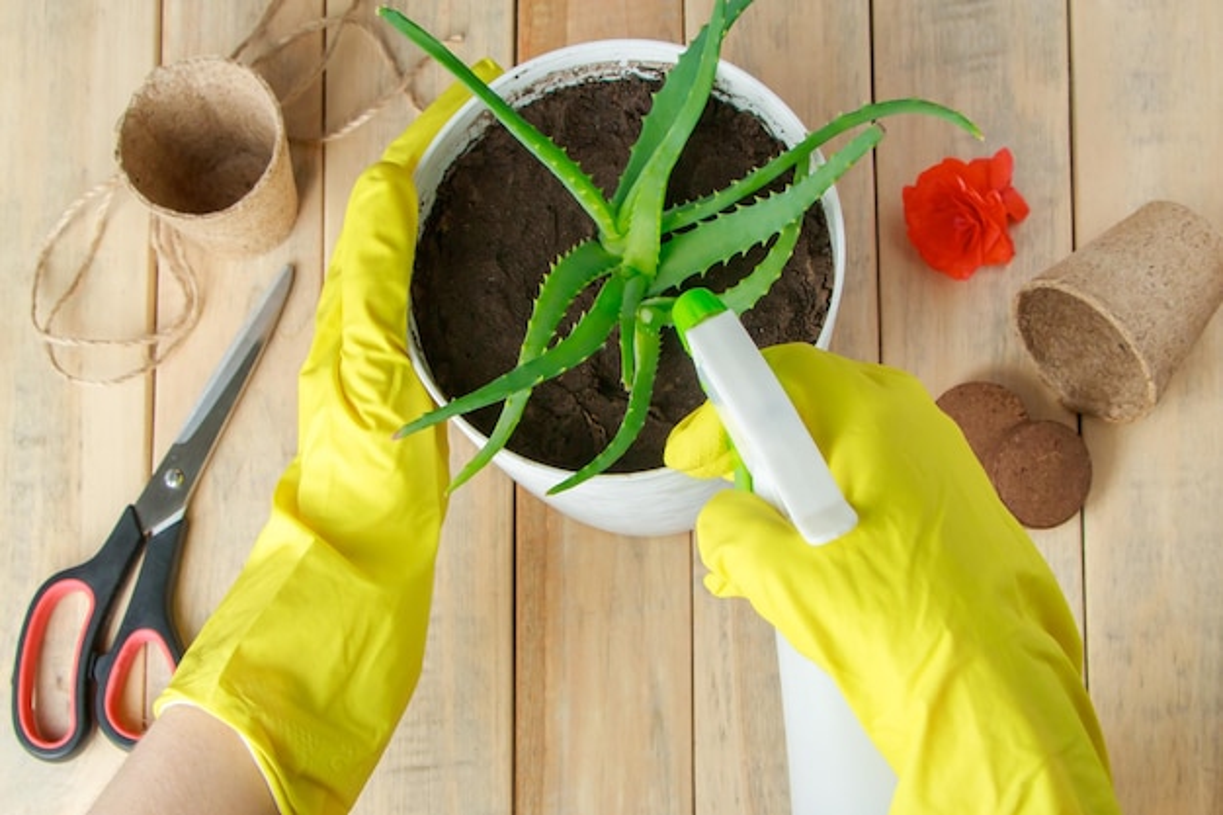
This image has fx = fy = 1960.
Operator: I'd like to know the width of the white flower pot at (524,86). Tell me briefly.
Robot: Best guess: 5.8 inches.
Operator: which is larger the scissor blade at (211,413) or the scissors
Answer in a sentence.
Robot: The scissors are larger.
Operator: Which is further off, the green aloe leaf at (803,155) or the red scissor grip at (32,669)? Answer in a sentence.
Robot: The red scissor grip is the more distant one.
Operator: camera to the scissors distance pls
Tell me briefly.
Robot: Around 30.0 inches.
